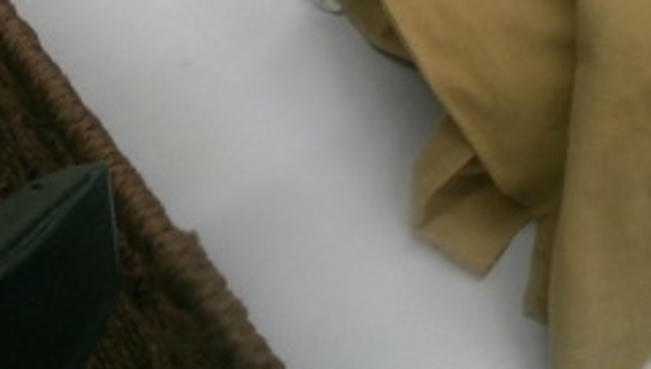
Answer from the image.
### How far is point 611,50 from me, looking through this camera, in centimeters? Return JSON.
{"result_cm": 18.7}

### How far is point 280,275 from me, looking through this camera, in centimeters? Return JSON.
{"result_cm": 24.1}

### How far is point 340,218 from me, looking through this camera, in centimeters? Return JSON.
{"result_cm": 25.5}

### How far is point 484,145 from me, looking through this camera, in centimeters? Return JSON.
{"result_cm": 22.0}

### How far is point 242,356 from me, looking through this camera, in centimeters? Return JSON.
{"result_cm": 11.4}

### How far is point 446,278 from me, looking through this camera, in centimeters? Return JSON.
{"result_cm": 24.5}

